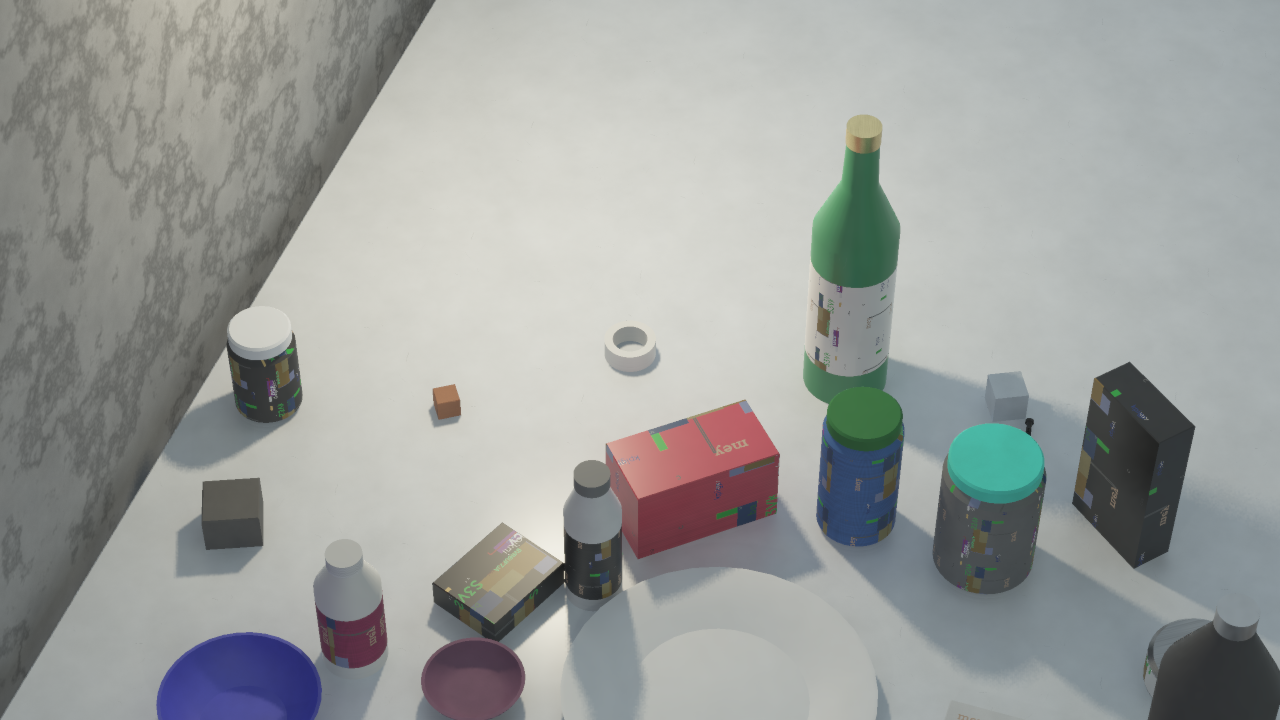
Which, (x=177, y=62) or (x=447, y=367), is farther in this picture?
(x=447, y=367)

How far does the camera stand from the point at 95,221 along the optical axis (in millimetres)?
2223

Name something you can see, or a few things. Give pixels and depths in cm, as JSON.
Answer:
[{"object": "jar", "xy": [264, 364], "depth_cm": 237.4}]

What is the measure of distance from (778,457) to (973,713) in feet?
0.91

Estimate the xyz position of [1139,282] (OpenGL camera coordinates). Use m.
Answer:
(0.470, 0.073, -2.558)

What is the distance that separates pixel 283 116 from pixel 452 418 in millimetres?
358

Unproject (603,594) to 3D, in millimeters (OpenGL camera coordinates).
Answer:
(-30, -196, -2270)

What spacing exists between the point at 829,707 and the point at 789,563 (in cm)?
16.1

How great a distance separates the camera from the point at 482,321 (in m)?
2.52

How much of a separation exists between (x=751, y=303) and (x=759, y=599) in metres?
0.36

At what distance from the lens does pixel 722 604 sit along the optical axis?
2.27 metres

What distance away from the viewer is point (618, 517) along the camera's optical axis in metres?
2.22

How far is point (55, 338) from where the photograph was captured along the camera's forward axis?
7.219 feet

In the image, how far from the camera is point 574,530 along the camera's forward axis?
2216 mm

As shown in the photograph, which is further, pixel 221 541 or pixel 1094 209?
pixel 1094 209

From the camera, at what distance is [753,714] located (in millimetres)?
2204

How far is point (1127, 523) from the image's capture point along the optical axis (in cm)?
229.4
